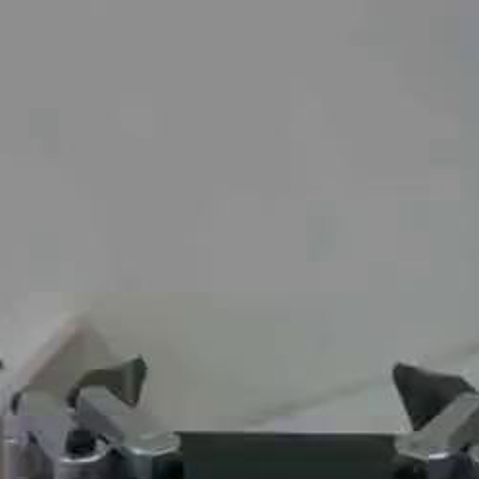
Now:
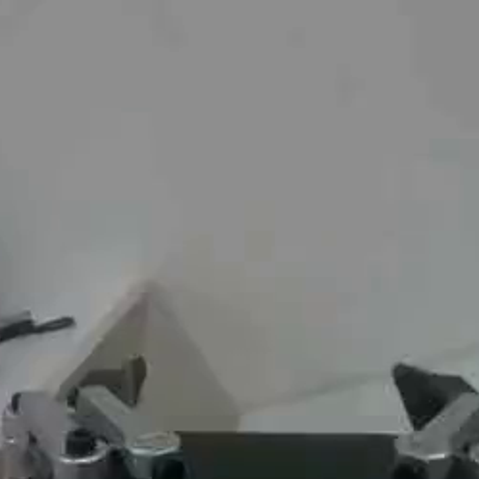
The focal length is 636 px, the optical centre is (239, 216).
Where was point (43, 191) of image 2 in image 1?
out of view
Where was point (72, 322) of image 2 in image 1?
[0, 364]
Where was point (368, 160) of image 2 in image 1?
[290, 194]
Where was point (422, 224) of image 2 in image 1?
[344, 253]
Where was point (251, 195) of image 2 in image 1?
[179, 231]
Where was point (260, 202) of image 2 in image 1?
[189, 238]
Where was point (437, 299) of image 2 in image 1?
[363, 325]
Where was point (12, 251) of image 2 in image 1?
out of view
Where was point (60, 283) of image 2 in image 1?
out of view
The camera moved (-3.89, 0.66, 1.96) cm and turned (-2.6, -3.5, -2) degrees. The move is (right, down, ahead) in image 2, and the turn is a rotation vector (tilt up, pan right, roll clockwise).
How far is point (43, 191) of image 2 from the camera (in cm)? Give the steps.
Match in image 1: out of view, so can't triangulate
Depth ≈ 80.2 cm
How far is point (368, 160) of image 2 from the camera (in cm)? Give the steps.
Match in image 1: (290, 194)
Lens distortion: small
Corrected for the turn = (290, 194) rotated by (2.6, 3.5, 2) degrees = (331, 167)
Shift in x = 331 - 368 = -37 px
Pixels from centre = 331 - 239 = 92 px
Depth = (focal length * move right - pixels from centre * move ahead) / shift = (636 * (-3.89) - 92 * 1.96) / (-37) = (-2474.04 - 180.32) / (-37) = -2654.36 / (-37) = 71.7 cm
